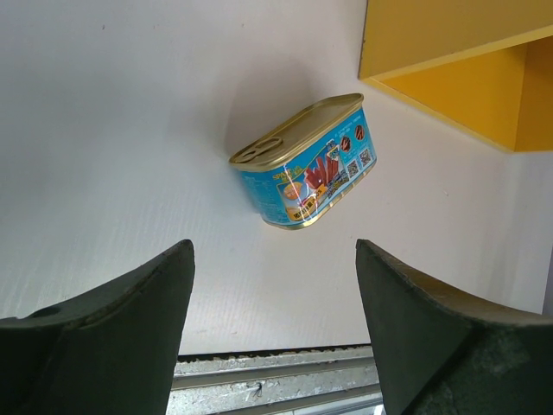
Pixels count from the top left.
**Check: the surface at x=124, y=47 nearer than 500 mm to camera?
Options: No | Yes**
Yes

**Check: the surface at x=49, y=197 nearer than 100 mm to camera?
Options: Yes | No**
No

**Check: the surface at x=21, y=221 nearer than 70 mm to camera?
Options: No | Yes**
No

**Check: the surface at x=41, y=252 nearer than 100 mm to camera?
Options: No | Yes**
No

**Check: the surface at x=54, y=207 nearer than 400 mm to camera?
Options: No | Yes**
Yes

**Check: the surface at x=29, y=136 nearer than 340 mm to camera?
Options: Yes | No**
Yes

